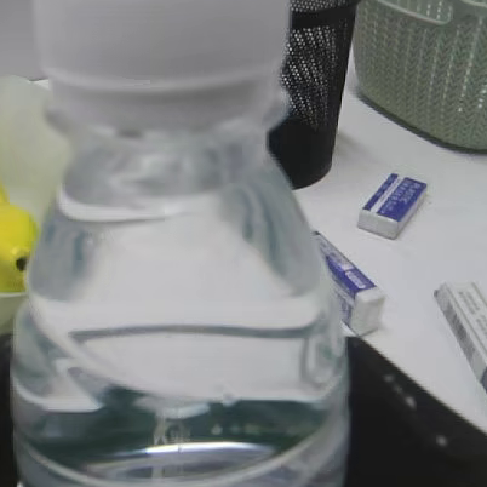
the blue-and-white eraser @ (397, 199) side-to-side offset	right: 12 centimetres
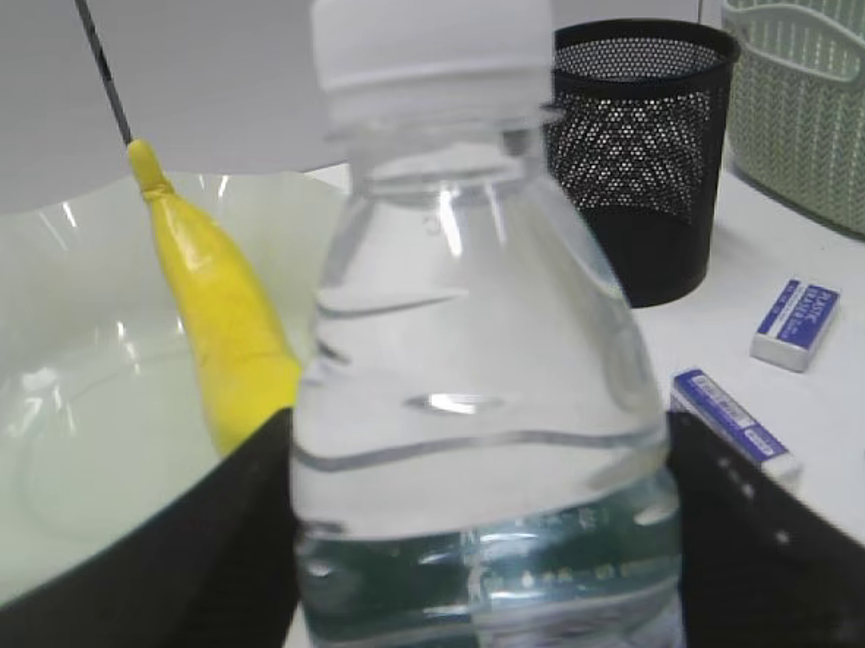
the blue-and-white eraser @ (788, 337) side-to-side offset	right: 11 centimetres
